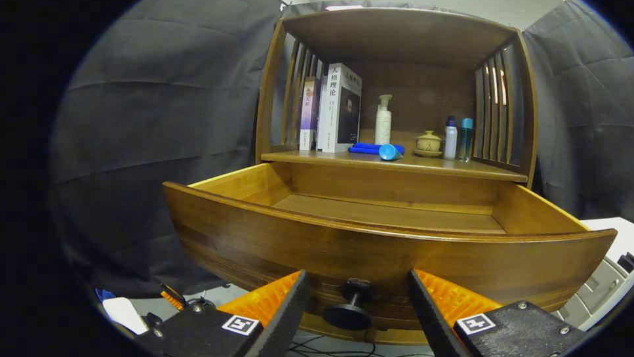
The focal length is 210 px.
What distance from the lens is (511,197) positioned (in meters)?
0.27

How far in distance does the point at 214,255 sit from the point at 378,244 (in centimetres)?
18.8

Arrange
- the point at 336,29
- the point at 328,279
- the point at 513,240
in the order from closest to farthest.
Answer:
the point at 513,240 < the point at 328,279 < the point at 336,29

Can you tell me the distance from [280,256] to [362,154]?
0.39m

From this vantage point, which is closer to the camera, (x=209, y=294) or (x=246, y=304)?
(x=246, y=304)

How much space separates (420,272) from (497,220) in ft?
1.15

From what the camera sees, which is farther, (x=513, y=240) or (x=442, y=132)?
(x=442, y=132)

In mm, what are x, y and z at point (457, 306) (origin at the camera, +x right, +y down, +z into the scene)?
(69, 78, 74)

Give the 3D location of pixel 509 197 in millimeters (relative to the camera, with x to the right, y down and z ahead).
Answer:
(351, 39, 279)

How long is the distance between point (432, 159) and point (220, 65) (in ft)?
3.47

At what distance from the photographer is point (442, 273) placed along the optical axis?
0.12 metres

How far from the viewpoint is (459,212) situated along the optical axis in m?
0.38

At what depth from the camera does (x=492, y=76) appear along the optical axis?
1.213 feet

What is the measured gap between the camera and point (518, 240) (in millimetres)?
91

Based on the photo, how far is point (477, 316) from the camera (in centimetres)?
5.3

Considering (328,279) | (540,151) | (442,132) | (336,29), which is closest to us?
(328,279)

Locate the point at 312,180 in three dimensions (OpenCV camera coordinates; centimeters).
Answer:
(-1.1, 0.4, 50.3)

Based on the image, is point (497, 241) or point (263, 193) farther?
point (263, 193)

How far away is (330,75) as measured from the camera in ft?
1.61

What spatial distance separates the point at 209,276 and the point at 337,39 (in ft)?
4.23

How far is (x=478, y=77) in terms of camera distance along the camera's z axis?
467 millimetres

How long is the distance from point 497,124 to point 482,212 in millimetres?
259

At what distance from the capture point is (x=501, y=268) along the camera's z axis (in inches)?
3.90
